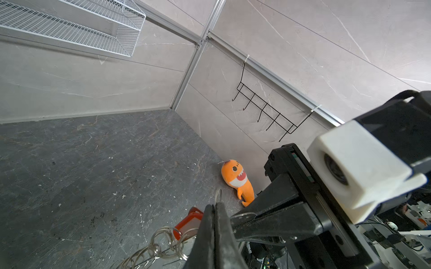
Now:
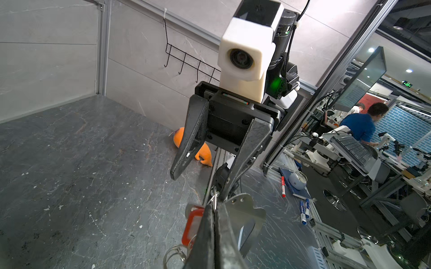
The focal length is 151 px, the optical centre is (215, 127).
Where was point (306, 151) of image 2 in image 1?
[372, 242]
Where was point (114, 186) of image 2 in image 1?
[163, 194]
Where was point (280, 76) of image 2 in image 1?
moved
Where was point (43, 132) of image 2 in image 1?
[130, 129]
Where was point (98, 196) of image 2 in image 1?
[150, 199]
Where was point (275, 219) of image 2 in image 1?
out of view
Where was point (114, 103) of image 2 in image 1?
[180, 119]
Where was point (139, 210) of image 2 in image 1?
hidden
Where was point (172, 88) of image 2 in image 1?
[232, 120]
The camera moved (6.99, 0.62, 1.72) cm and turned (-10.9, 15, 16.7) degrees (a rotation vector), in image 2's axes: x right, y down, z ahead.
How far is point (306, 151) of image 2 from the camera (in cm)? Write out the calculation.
Same point in image 1: (372, 242)
Lens distortion: small, but non-square pixels can throw off triangulation
Depth ≈ 130.3 cm
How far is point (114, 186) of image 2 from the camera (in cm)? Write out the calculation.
Same point in image 1: (163, 194)
Lens distortion: small
With the camera's turn undone = (163, 194) rotated by (10.9, -15, -16.7) degrees = (139, 186)
Parallax in x = 139 − 114 = 25 px
Pixels from centre = 139 − 215 = -76 px
Depth = (focal length × move right − pixels from centre × move ahead) ÷ parallax = (151 × 6.99 − (-76) × 1.72) ÷ 25 = (1055.49 − (-130.72)) ÷ 25 = 1186.21 ÷ 25 = 47.4 cm
